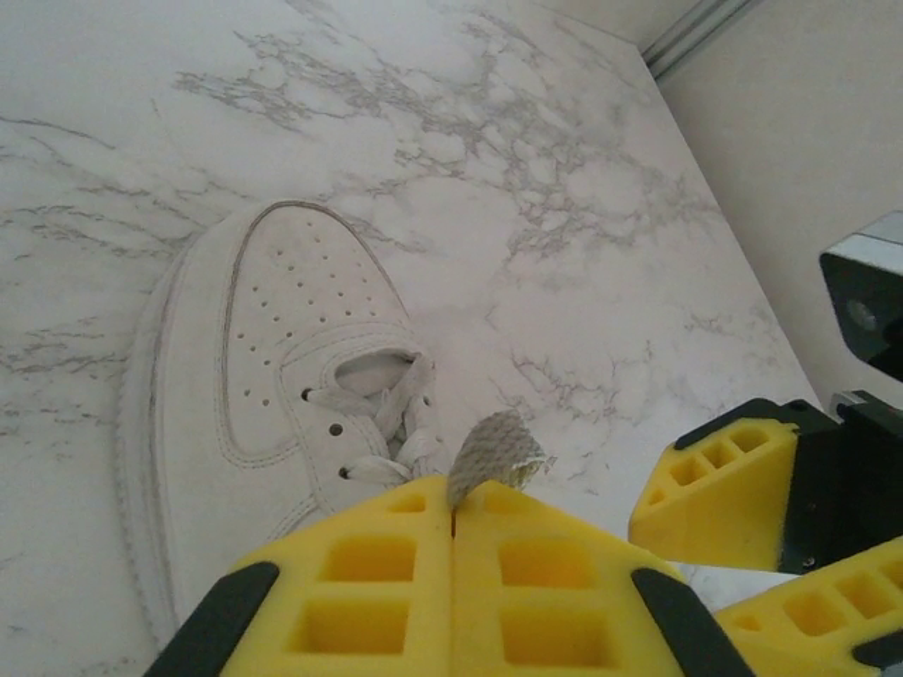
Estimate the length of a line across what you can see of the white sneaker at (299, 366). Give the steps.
True size ≈ 10.7 cm
Edge pixels: (118, 478), (401, 304)
Size in the image = √((401 - 118)² + (478 - 304)²) = 332 px
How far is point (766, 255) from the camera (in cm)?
62.4
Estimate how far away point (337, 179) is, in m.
0.287
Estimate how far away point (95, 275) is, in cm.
19.9
